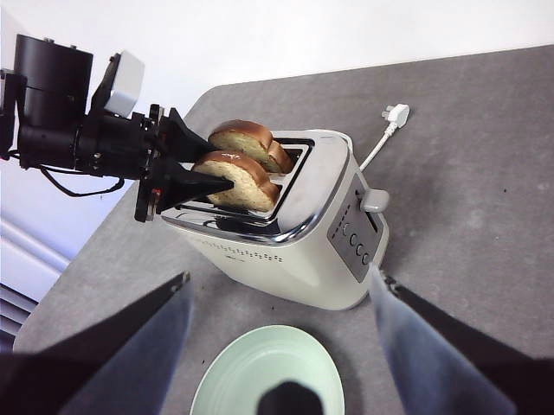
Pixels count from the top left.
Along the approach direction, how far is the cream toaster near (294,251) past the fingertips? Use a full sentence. Counting only the direction the gripper points, the cream toaster near (294,251) is ahead of the jaw tips by 227mm.
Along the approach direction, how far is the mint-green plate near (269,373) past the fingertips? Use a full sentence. Counting only the direction the gripper points, the mint-green plate near (269,373) is ahead of the jaw tips by 267mm.
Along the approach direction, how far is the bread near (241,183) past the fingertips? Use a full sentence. Counting only the direction the gripper points, the bread near (241,183) is ahead of the jaw tips by 288mm.
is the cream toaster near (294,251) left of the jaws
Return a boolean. false
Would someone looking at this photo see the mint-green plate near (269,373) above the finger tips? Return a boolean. False.
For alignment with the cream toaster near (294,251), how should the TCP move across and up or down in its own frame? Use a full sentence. The in-plane displacement from the gripper axis to the cream toaster near (294,251) amounts to 11mm right and 108mm down.
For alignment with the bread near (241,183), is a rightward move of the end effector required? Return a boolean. false
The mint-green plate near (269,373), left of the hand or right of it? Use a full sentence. With the gripper as reference, the mint-green plate near (269,373) sits to the left.
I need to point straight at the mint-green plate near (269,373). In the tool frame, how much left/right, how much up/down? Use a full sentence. The sideways and vertical offset from the gripper's axis to the mint-green plate near (269,373) is 17mm left and 301mm down.
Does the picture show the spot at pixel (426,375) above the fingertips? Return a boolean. False.
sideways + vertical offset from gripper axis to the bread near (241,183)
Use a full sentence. In the gripper's frame, pointing the fingers straight at the bread near (241,183) calls for a shift of 46mm left and 58mm down.
